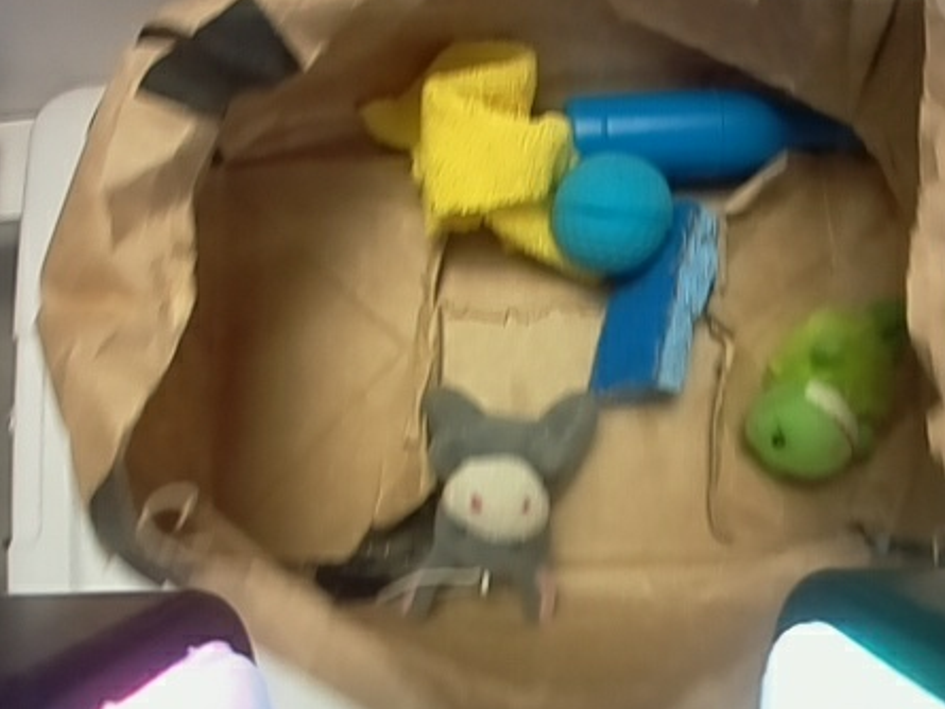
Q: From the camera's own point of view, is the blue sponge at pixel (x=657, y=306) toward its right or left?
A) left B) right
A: B) right
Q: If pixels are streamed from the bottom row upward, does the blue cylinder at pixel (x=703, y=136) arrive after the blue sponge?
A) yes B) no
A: A) yes
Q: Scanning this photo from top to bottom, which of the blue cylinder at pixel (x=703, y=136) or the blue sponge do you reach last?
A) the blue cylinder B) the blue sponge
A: B) the blue sponge
